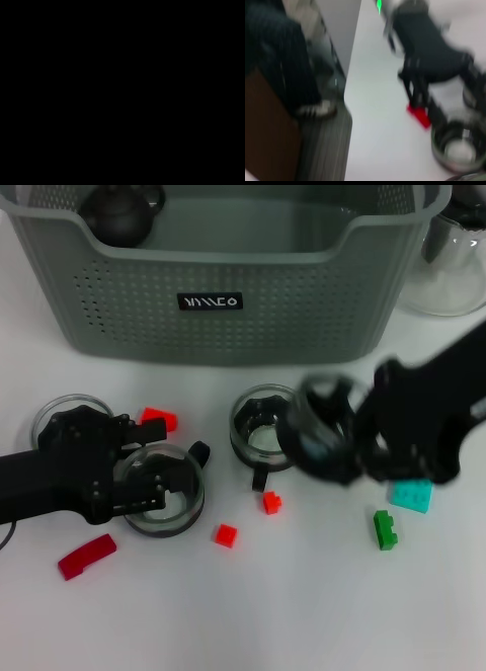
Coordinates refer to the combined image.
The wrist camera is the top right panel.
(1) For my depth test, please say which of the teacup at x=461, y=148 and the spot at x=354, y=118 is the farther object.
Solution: The spot at x=354, y=118
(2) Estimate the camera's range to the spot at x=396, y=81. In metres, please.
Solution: About 0.470 metres
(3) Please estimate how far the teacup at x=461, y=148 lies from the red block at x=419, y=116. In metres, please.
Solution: About 0.073 metres
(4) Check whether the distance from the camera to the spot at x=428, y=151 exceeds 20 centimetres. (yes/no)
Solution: Yes
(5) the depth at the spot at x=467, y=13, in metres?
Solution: About 0.541 metres
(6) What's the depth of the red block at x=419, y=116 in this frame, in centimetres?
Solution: About 40.1 centimetres
